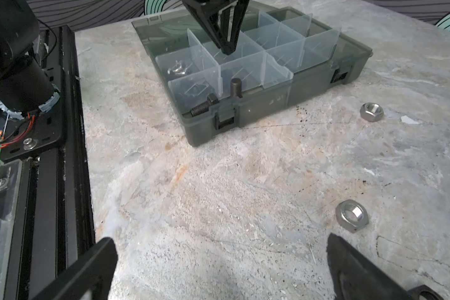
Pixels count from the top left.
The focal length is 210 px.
<question>Is the gripper going to be short of the translucent grey-green organizer box at [268, 105] even after moving 0.3m in the direction it points?</question>
<answer>no</answer>
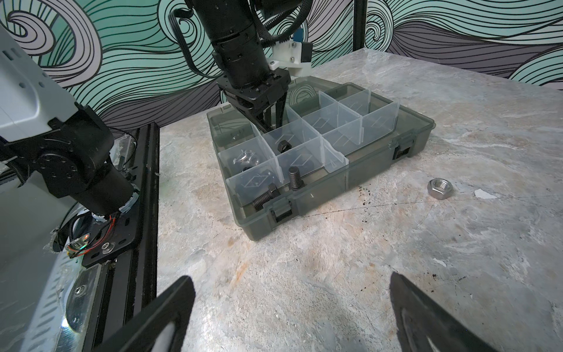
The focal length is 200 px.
<question>Is the gripper going to be short of the organizer box at [335, 188] even after moving 0.32m in the direction it points?</question>
<answer>no</answer>
